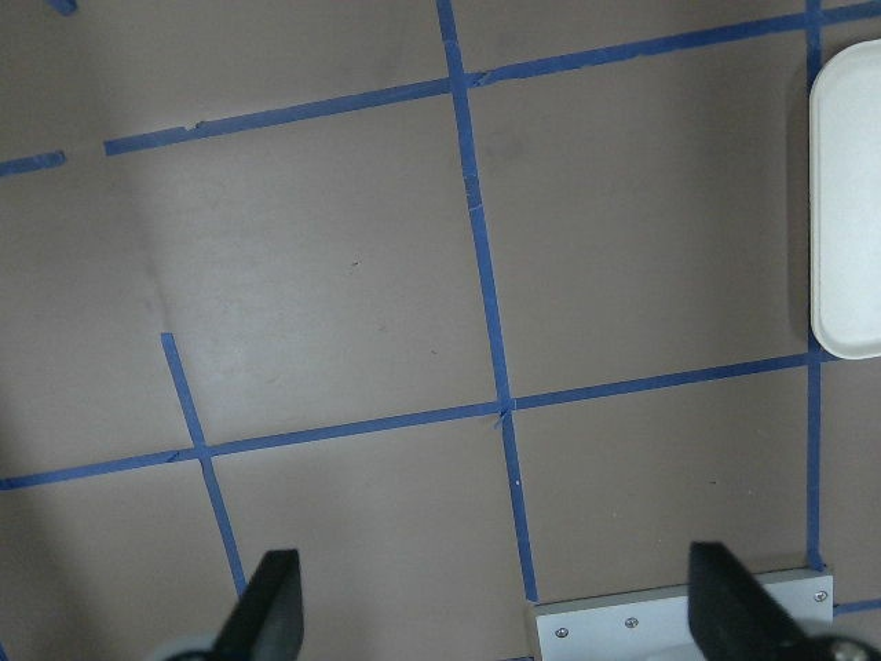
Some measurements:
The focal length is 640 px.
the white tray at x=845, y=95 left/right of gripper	Right.
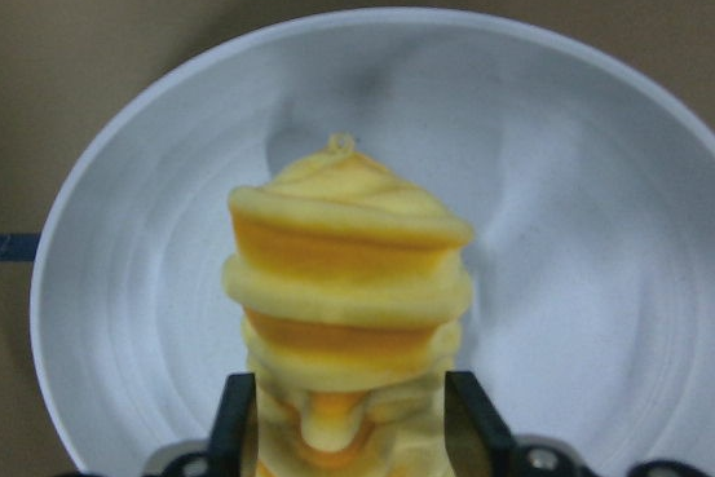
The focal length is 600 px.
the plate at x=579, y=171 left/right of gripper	Right.
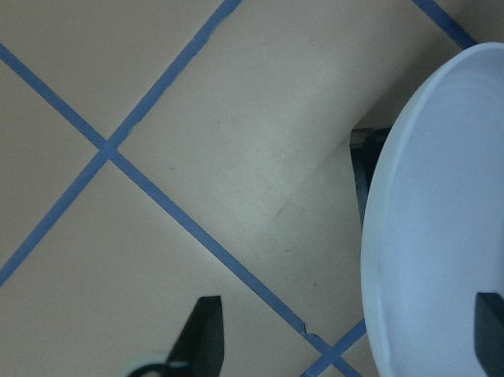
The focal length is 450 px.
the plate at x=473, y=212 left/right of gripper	Right.
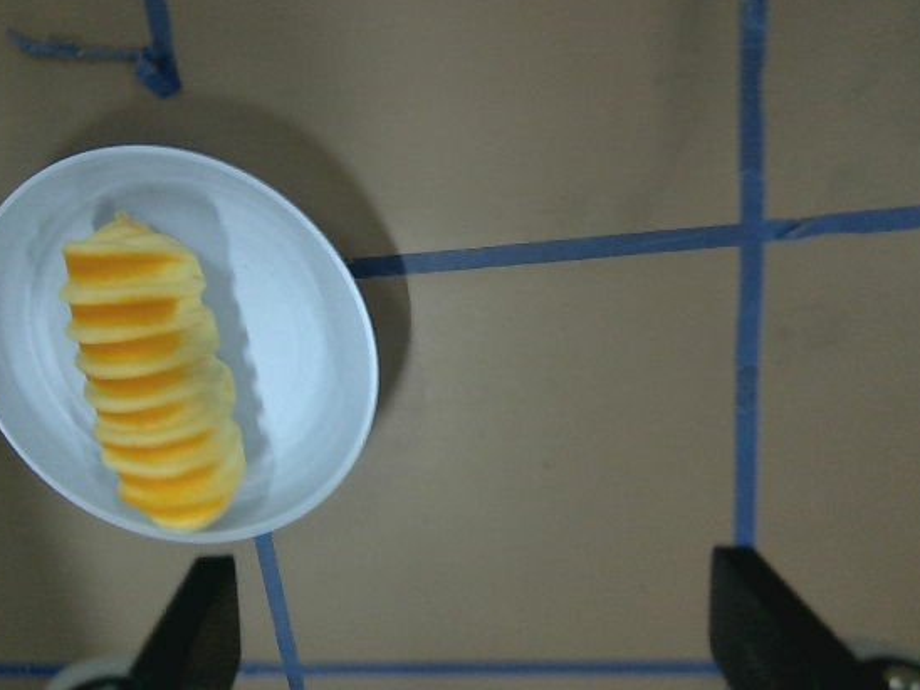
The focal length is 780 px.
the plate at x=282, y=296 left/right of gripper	Left.
